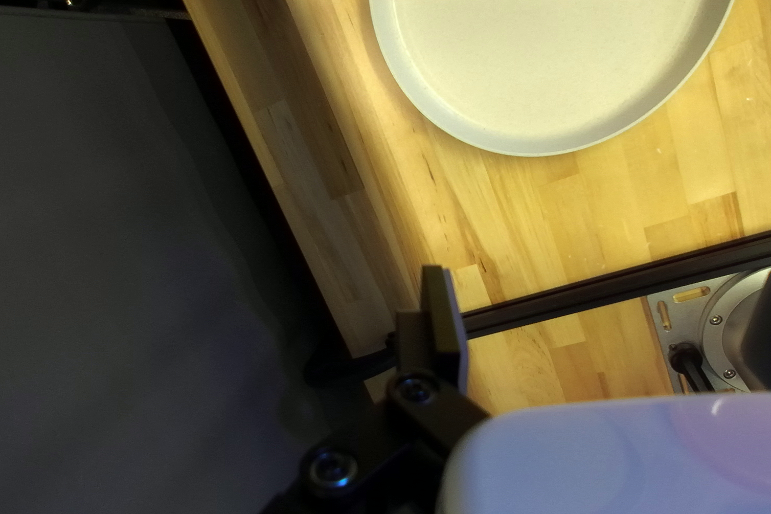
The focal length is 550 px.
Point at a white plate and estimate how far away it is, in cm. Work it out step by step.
Location: (548, 69)
Edge pixels: (394, 78), (687, 78)
Size in the image = 687 − 394 = 293 px
Real size ≈ 21.4 cm
Depth = focal length × real size ÷ size in the image = 550 × 21.4 ÷ 293 = 40.2 cm
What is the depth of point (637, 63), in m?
0.404
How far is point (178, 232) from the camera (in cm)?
51.2
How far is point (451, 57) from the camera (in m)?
0.429
